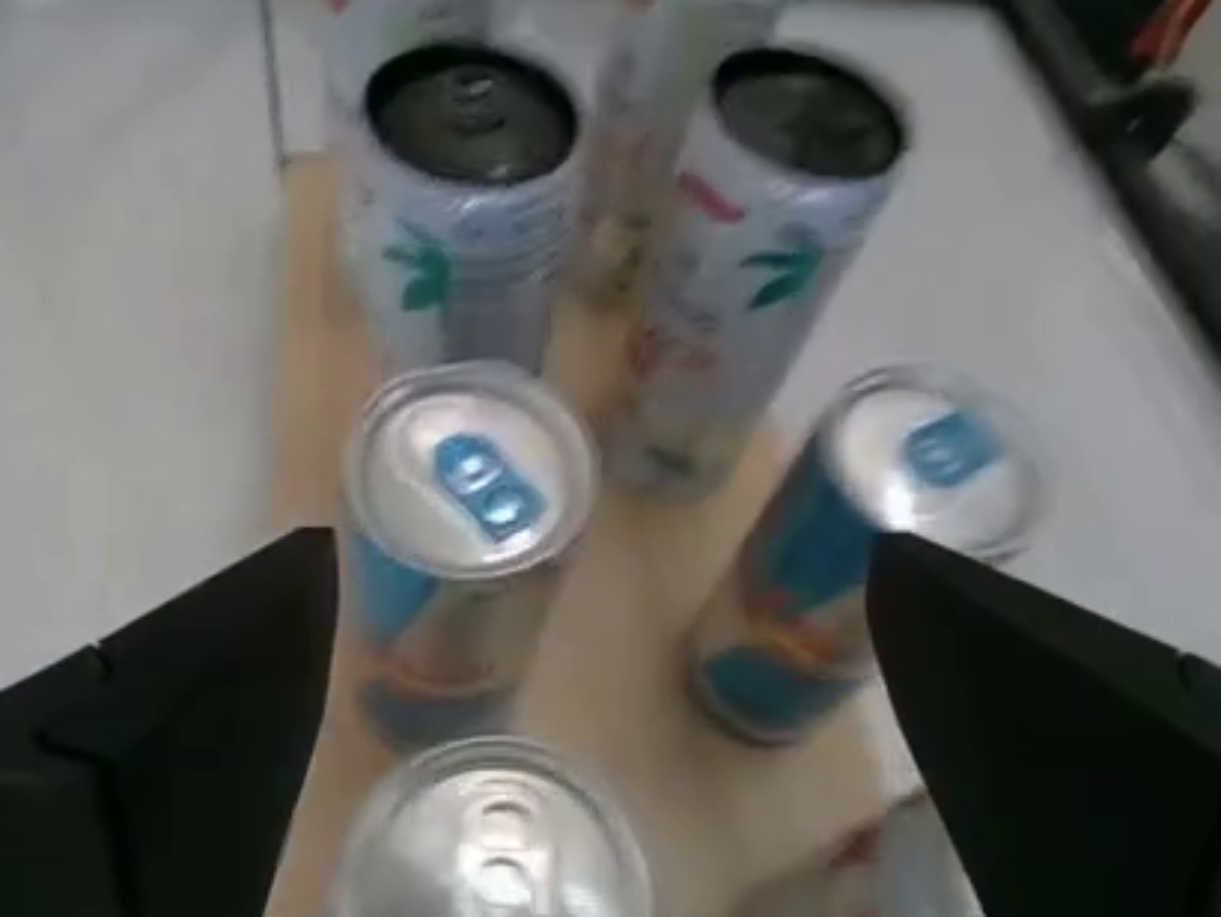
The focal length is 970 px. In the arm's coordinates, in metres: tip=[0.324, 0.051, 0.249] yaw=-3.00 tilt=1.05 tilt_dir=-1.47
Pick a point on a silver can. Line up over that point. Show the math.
Silver can: pixel (495, 850)
Spot straight below the gripper: (542, 816)
Offset right in the image ~ -0.009 m
Offset up in the image ~ -0.006 m
Image right, in the arm's axes = (cos(yaw), sin(yaw)) = (cos(-3.00), sin(-3.00)) = (-0.990, -0.141)
Image up, in the arm's axes = (-sin(yaw), cos(yaw)) = (0.141, -0.990)
Move = offset right * image right + offset up * image up = -0.009 * (-0.990, -0.141) + (-0.006) * (0.141, -0.990) = (0.008, 0.007) m
New position = tip + move = (0.324, 0.051) + (0.008, 0.007) = (0.332, 0.058) m
Length of the move = sqrt(0.008**2 + 0.007**2) = 0.011 m
Already lined up (within 0.02 m)? 0.011 < 0.02, so yes
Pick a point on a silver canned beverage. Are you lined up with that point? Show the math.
Silver canned beverage: pixel (912, 462)
Spot straight below the gripper: (542, 816)
Offset right in the image ~ 0.086 m
Offset up in the image ~ 0.076 m
Image right, in the arm's axes = (cos(yaw), sin(yaw)) = (cos(-3.00), sin(-3.00)) = (-0.990, -0.141)
Image up, in the arm's axes = (-sin(yaw), cos(yaw)) = (0.141, -0.990)
Move = offset right * image right + offset up * image up = 0.086 * (-0.990, -0.141) + 0.076 * (0.141, -0.990) = (-0.074, -0.087) m
New position = tip + move = (0.324, 0.051) + (-0.074, -0.087) = (0.250, -0.036) m
Length of the move = sqrt((-0.074)**2 + (-0.087)**2) = 0.114 m
Lined up (within 0.02 m)? 0.114 >= 0.02, so no
